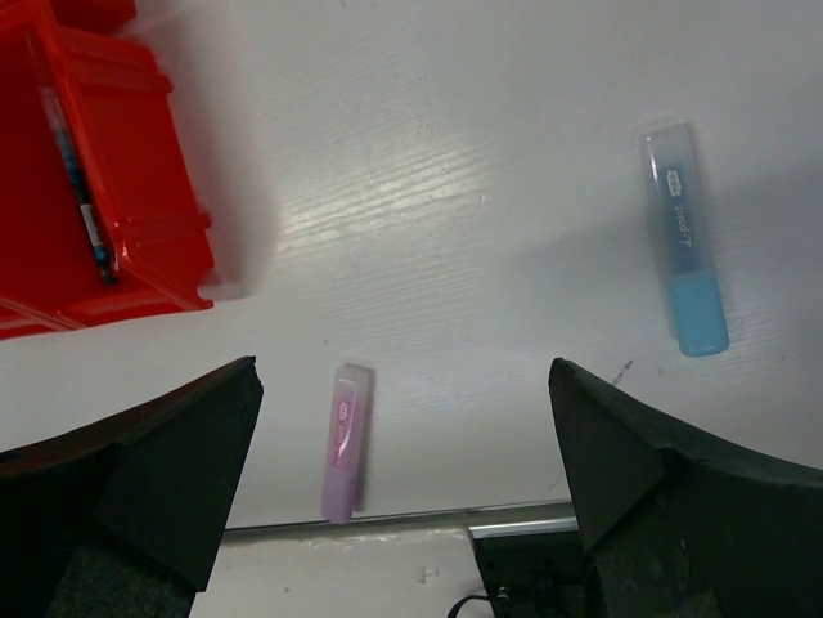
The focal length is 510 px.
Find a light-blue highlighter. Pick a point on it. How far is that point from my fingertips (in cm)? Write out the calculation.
Where the fingertips would meet: pixel (402, 370), depth: about 14.9 cm
Light-blue highlighter: pixel (673, 170), depth: about 25.1 cm
Ahead = object depth - fingertip depth = 25.1 - 14.9 = 10.2 cm
Right of the fingertips: about 13.1 cm
Down from the fingertips: about -8.7 cm
Straight-line distance = sqrt(ahead^2 + right^2 + down^2) = sqrt(10.2^2 + 13.1^2 + (-8.7)^2) = 18.7 cm
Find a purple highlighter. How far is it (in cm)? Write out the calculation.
Location: (352, 380)
Edge pixels: (329, 442), (362, 446)
Size in the image = sqrt((362 - 329)^2 + (446 - 442)^2) = 33 px
True size: about 2.3 cm
Distance from the camera = focal length * true size / size in the image = 510 * 2.3 / 33 = 35.5 cm
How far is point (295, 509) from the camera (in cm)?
39.1
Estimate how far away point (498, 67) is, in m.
0.266
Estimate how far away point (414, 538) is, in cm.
35.9
